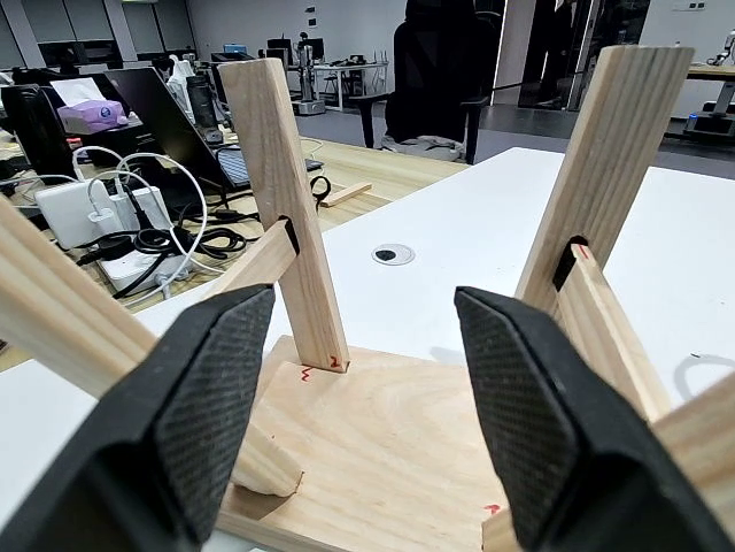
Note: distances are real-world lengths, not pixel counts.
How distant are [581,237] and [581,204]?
0.058 feet

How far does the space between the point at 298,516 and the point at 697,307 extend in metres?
0.445

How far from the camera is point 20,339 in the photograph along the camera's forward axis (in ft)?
0.291

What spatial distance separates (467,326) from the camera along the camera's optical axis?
9.3cm

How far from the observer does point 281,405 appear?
0.247 metres

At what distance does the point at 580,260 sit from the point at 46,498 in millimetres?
178

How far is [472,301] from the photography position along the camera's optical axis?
0.291 feet

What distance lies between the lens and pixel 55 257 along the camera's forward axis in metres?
0.088

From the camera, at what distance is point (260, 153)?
0.581 ft

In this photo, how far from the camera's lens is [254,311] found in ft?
0.288

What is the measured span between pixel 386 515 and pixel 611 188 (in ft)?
0.648

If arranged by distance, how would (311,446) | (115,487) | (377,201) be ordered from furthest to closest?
(377,201) > (311,446) > (115,487)

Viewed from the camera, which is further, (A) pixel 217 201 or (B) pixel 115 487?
(A) pixel 217 201

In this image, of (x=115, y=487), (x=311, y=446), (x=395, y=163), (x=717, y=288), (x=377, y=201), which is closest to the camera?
(x=115, y=487)

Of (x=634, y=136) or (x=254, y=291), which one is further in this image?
(x=634, y=136)

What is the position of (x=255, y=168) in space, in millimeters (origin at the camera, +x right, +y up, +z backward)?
(-58, 62, -182)

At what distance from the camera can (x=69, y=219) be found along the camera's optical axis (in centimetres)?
44.8

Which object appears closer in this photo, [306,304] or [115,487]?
[115,487]

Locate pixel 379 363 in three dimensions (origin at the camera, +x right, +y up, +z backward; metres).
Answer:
(0.010, -0.061, -0.275)

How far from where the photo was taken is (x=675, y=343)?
1.086 feet

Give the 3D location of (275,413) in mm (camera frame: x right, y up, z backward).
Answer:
(-64, -88, -242)

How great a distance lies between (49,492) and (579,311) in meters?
0.162

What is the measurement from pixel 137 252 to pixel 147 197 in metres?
0.082
